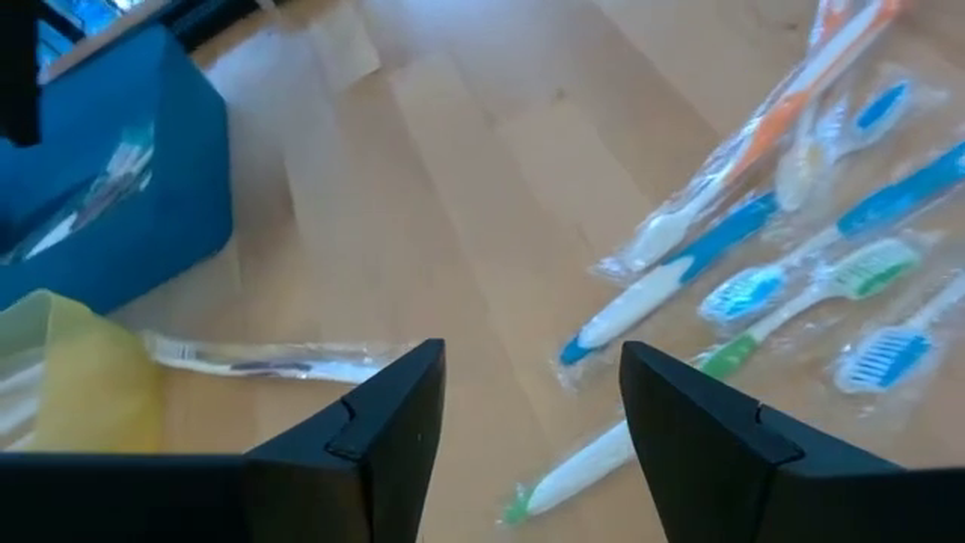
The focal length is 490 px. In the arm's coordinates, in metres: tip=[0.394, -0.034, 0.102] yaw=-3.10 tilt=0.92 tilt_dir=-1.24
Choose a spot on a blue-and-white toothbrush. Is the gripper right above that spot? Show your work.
Blue-and-white toothbrush: at (685, 264)
Spot straight below the gripper: (604, 446)
Error right in the image ≈ 0.045 m
Error up in the image ≈ 0.072 m
Image right, in the arm's axes = (cos(yaw), sin(yaw)) = (cos(-3.10), sin(-3.10)) = (-0.999, -0.042)
Image up, in the arm's axes = (-sin(yaw), cos(yaw)) = (0.042, -0.999)
Move = error right × image right + error up × image up = 0.045 × (-0.999, -0.042) + 0.072 × (0.042, -0.999) = (-0.042, -0.074) m
New position = tip + move = (0.394, -0.034) + (-0.042, -0.074) = (0.352, -0.108) m
Length of the move = √((-0.042)² + (-0.074)²) = 0.085 m
Lined up (within 0.02 m)? 0.085 ≥ 0.02, so no
